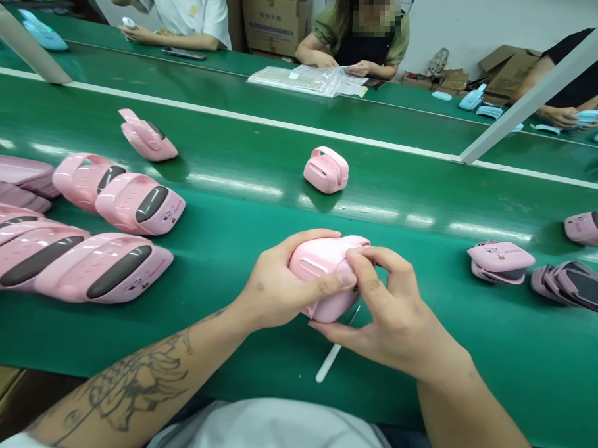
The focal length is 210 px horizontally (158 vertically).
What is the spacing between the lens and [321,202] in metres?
0.486

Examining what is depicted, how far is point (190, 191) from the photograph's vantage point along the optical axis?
50.4 centimetres

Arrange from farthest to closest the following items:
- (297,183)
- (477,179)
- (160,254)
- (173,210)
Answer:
(477,179)
(297,183)
(173,210)
(160,254)

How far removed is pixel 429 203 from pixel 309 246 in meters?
0.443

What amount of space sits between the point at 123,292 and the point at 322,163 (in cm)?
43.2

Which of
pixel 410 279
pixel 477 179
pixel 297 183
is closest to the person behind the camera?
pixel 410 279

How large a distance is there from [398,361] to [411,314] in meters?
0.054

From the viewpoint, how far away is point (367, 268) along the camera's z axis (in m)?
0.177

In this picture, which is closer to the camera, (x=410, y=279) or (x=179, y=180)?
(x=410, y=279)

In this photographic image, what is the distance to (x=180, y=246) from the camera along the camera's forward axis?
0.406 meters

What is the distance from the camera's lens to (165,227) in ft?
1.311

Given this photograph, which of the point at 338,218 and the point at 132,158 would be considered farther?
the point at 132,158

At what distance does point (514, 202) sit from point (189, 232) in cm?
82.0

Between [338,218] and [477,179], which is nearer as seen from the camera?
[338,218]

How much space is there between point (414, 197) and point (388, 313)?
46.3 cm

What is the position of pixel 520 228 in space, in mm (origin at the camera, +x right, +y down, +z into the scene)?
(571, 14, 456)

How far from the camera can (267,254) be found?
0.727 feet

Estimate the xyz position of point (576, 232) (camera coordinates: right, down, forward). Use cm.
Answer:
(70.3, 3.2, 42.7)

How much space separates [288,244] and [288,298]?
2.77 inches

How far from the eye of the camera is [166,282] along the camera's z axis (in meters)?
0.371

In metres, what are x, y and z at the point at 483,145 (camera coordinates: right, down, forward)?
(0.548, -0.309, 0.533)

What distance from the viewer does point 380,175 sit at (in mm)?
567

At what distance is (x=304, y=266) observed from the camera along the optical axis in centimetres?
20.3
